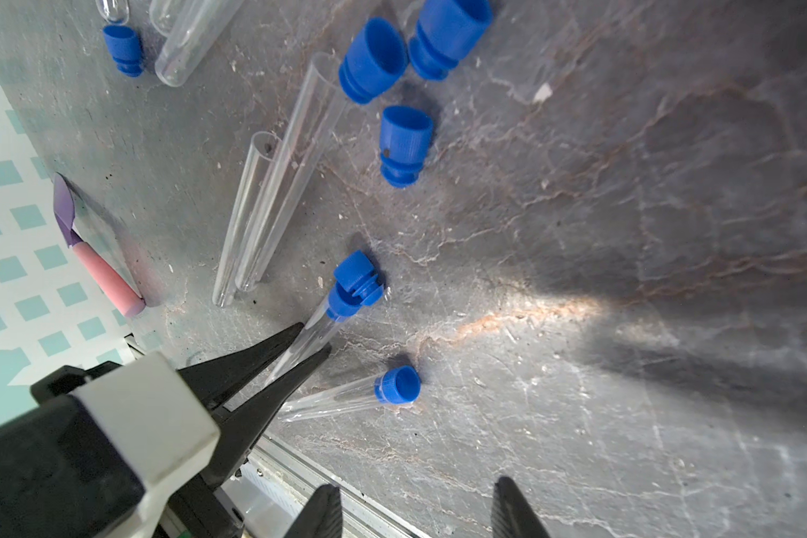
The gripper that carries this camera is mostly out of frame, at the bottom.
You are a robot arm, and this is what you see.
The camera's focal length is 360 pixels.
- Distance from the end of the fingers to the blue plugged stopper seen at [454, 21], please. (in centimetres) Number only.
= 11.4
